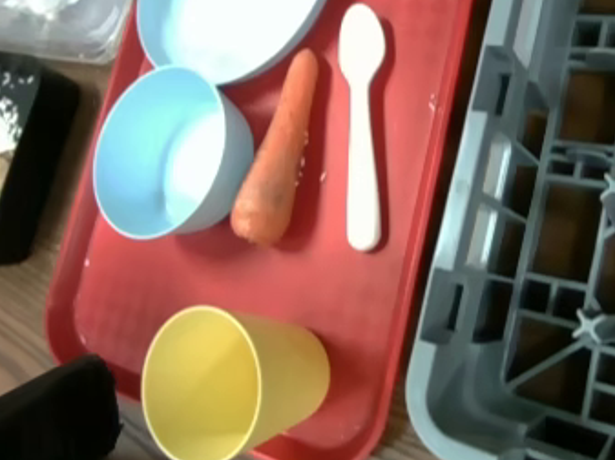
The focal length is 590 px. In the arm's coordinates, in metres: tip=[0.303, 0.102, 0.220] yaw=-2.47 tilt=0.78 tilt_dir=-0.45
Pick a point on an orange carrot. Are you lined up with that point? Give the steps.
Orange carrot: pixel (263, 207)
Spot straight below the gripper: (572, 346)
Offset right in the picture ≈ -0.175 m
Offset up in the picture ≈ 0.079 m
Picture right, in the arm's axes = (cos(yaw), sin(yaw)) = (cos(-2.47), sin(-2.47)) = (-0.783, -0.622)
Picture up, in the arm's axes = (-sin(yaw), cos(yaw)) = (0.622, -0.783)
Move = offset right × picture right + offset up × picture up = -0.175 × (-0.783, -0.622) + 0.079 × (0.622, -0.783) = (0.186, 0.047) m
Target = tip + move = (0.303, 0.102) + (0.186, 0.047) = (0.489, 0.149) m
Distance to move = √(0.186² + 0.047²) = 0.192 m
Lined up (within 0.02 m)? 0.192 ≥ 0.02, so no
